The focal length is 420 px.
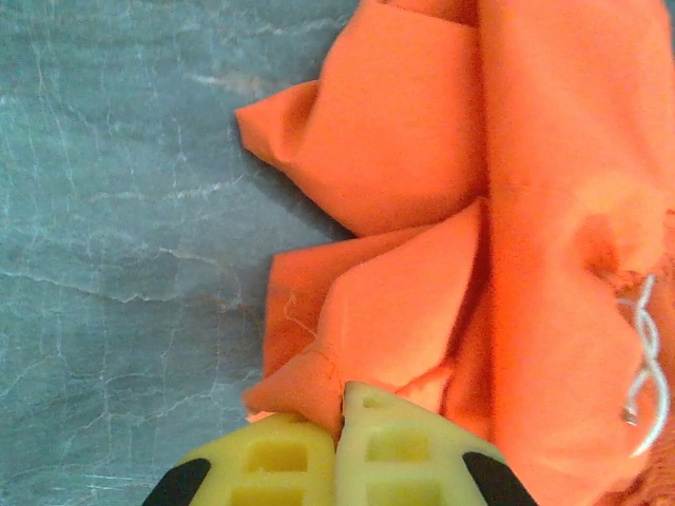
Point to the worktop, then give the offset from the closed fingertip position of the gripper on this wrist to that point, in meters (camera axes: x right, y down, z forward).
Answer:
(105,211), offset (-0.094, -0.052, 0.075)

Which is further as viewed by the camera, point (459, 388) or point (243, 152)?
point (243, 152)

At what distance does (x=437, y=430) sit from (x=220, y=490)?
0.119ft

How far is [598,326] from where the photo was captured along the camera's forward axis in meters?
0.152

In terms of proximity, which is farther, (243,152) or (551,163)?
(243,152)

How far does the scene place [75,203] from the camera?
16.4 cm

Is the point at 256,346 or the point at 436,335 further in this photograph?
the point at 256,346

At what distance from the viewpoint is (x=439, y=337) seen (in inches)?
5.95

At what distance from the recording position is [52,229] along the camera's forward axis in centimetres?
16.0

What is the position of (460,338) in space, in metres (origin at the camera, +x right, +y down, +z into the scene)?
(0.051, 0.034, 0.165)

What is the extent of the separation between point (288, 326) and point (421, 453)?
0.393 ft

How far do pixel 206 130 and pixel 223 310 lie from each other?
81mm

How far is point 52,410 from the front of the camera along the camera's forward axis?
0.159 meters

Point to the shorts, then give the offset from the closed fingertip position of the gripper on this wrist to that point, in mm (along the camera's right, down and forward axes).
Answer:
(506, 158), offset (68, -73, 71)

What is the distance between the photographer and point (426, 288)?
0.150 metres

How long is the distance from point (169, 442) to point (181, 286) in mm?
67

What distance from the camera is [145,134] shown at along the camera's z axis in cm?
17.5

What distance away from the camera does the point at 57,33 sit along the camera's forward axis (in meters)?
0.163

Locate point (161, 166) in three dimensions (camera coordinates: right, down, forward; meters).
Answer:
(-0.073, -0.038, 0.177)
